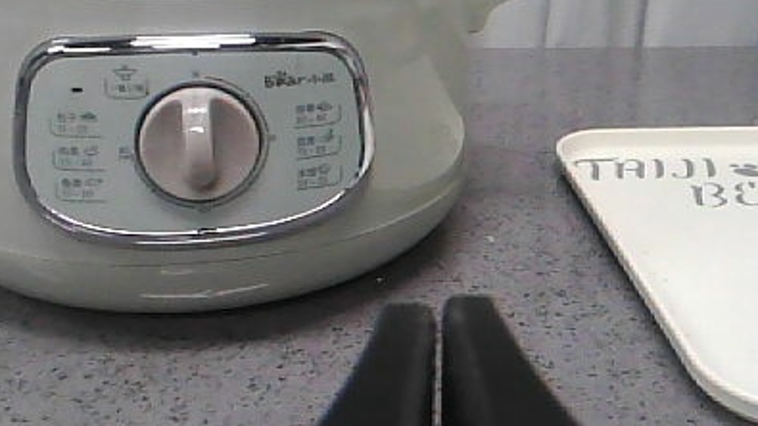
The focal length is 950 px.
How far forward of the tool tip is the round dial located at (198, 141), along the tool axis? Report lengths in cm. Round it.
18 centimeters.
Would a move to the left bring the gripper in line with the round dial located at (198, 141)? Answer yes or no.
Yes.
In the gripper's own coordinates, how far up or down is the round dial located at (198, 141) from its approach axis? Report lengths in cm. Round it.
Down by 5 centimeters.
